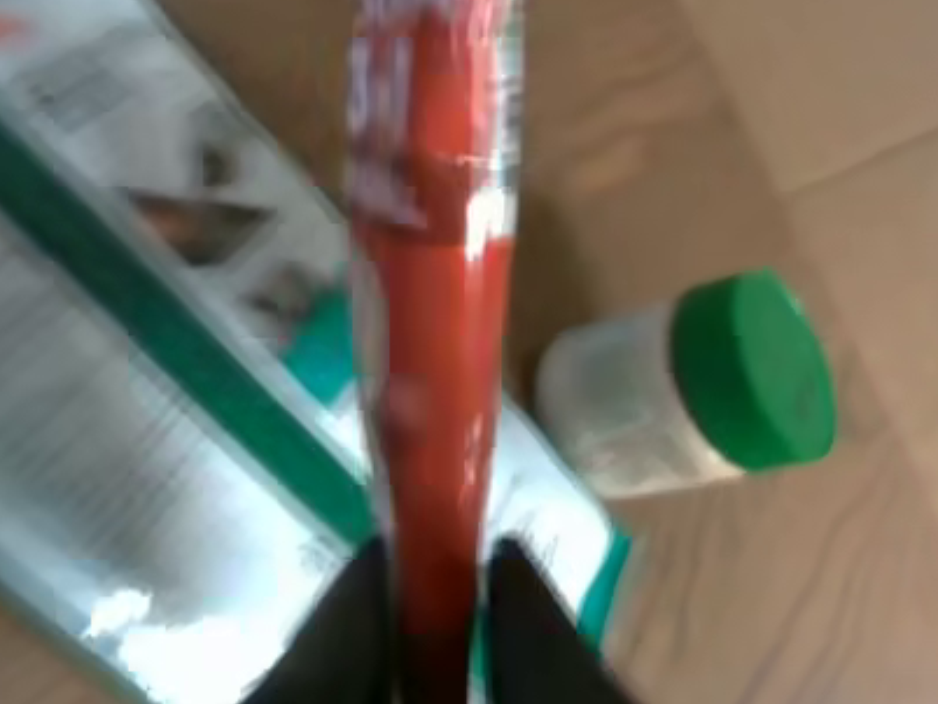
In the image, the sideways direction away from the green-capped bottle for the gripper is left.
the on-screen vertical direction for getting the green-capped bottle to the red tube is up
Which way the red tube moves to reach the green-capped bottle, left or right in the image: right.
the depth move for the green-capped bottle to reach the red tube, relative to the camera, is closer
